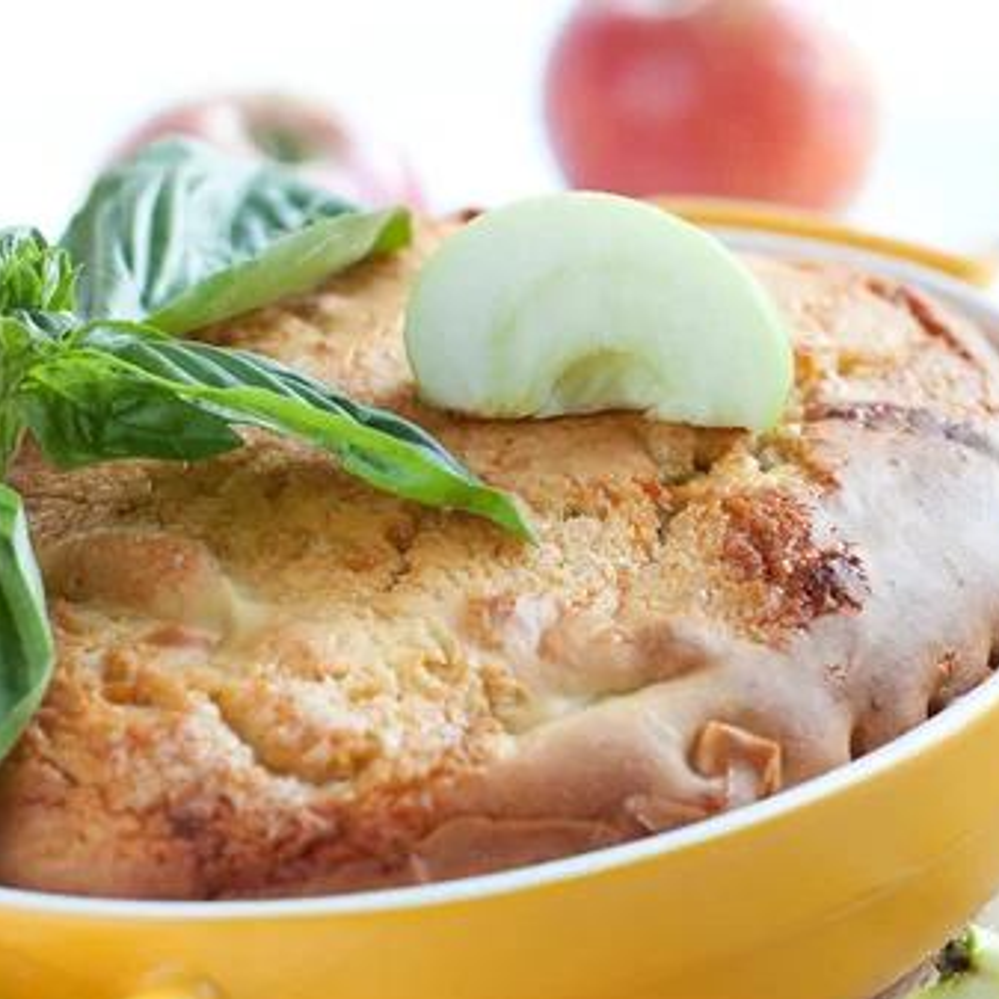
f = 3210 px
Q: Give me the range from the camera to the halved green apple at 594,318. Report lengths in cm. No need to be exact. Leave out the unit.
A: 49
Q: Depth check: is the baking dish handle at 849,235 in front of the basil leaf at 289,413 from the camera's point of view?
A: No
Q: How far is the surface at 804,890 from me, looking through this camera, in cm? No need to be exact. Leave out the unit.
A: 46
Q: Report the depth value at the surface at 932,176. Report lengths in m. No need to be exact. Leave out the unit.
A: 0.91
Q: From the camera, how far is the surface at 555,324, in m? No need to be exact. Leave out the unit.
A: 0.49
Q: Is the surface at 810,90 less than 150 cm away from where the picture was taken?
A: Yes
